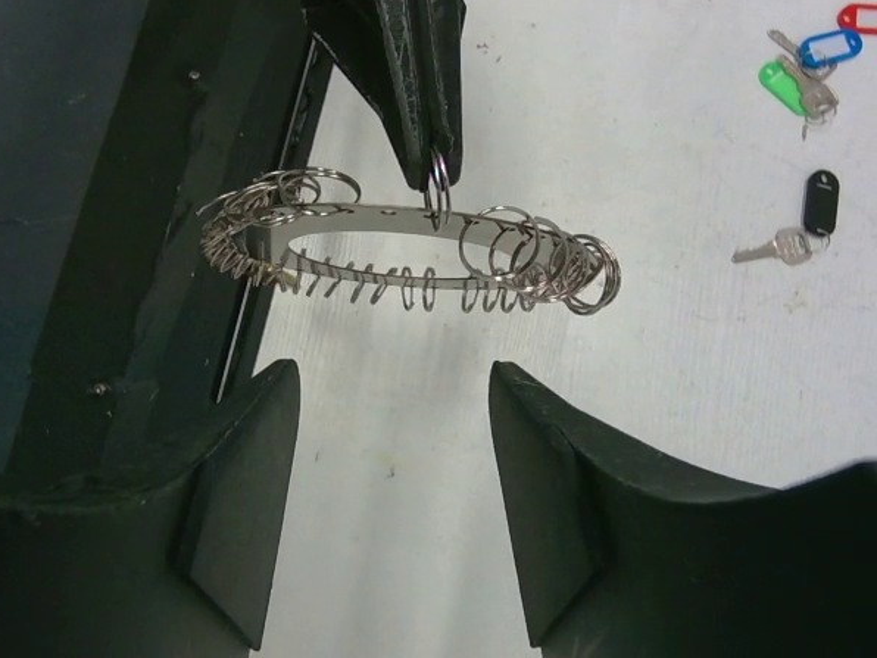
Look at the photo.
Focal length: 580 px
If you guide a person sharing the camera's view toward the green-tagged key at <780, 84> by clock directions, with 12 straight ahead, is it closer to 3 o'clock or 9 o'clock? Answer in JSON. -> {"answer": "3 o'clock"}
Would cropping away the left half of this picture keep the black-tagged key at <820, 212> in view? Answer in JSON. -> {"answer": "yes"}
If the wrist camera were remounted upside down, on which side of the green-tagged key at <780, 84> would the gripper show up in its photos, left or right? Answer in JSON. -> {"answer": "right"}
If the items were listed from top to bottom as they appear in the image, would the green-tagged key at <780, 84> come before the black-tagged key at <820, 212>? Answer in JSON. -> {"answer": "yes"}
